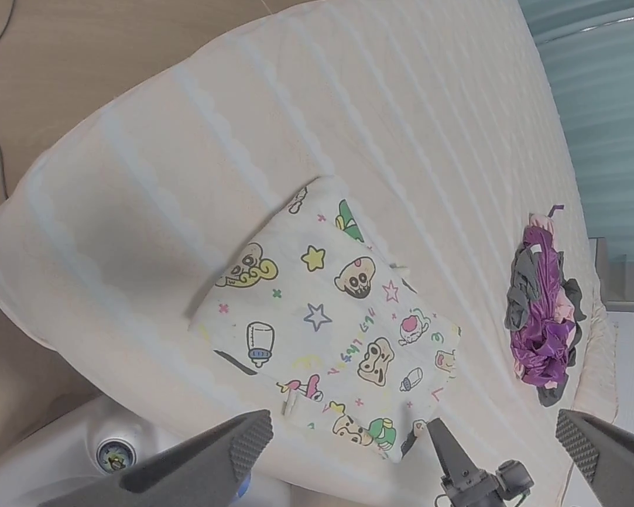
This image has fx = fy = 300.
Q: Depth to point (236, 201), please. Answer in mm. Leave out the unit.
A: 273
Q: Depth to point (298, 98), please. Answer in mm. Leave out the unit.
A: 313
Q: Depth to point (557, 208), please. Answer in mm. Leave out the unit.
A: 777
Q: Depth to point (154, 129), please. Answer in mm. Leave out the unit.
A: 242
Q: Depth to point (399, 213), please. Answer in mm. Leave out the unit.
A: 383
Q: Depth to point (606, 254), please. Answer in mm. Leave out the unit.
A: 1454
